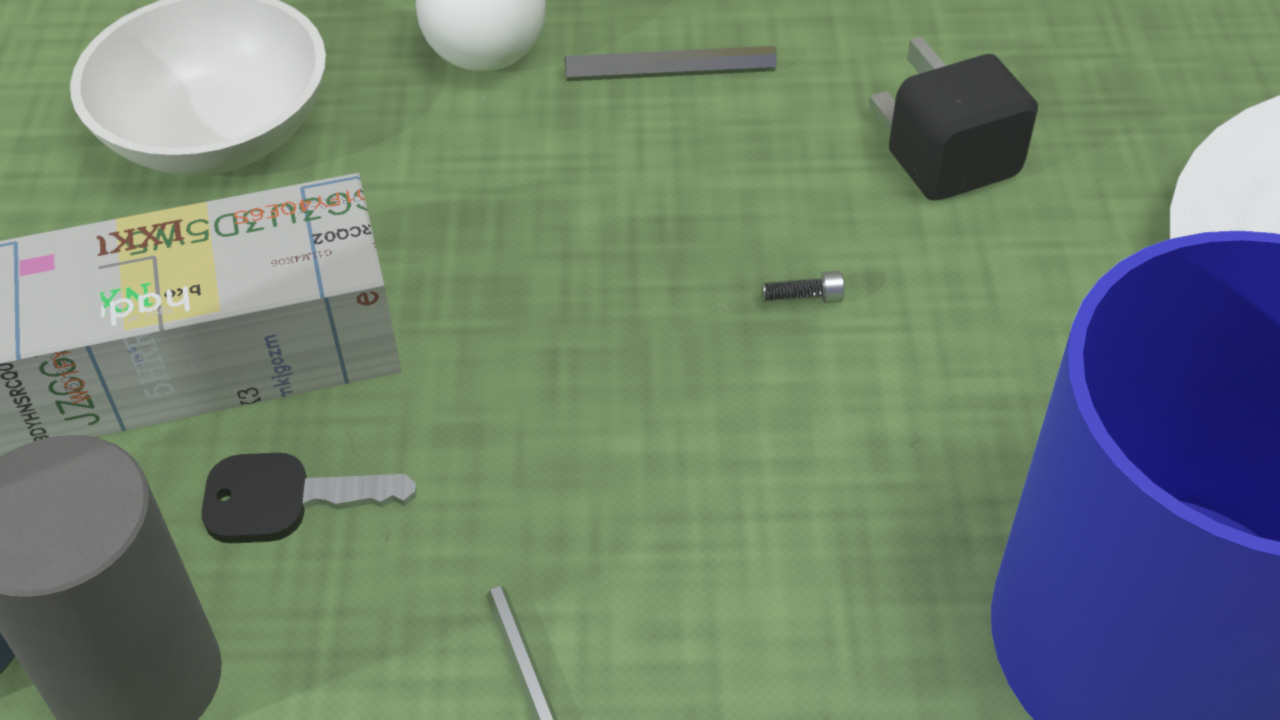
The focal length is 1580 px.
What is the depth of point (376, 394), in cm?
44.5
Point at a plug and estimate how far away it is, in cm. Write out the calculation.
Position in the image: (957, 122)
Opposite edges: (899, 163), (1006, 68)
Size in pixels = √((1006 − 899)² + (163 − 68)²) = 143 px
Physical size ≈ 4.3 cm
Depth = focal length × physical size / size in pixels = 1580 × 4.3 / 143 = 47.5 cm
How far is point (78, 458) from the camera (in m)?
0.34
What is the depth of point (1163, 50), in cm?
53.6
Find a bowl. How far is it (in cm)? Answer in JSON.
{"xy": [200, 83], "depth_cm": 52.6}
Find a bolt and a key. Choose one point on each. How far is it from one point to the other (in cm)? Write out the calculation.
Bolt: at (807, 288), depth ≈ 46.0 cm
Key: at (284, 496), depth ≈ 41.8 cm
Offset in the image plane ≈ 15.4 cm
Depth offset = 46.0 − 41.8 = 4.2 cm
Total distance = √(offset in the image plane² + depth offset²) = √(15.4² + 4.2²) = 16.0 cm
